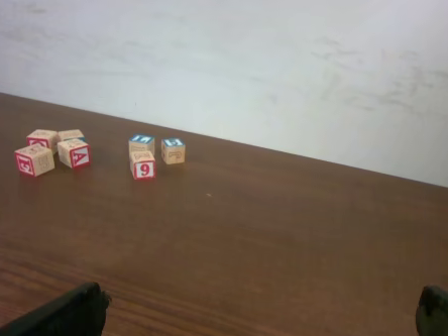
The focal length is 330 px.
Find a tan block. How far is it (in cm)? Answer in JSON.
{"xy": [34, 156], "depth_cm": 42.4}
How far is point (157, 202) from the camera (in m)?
0.428
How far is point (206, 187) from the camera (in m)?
0.479
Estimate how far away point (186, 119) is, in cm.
64.1
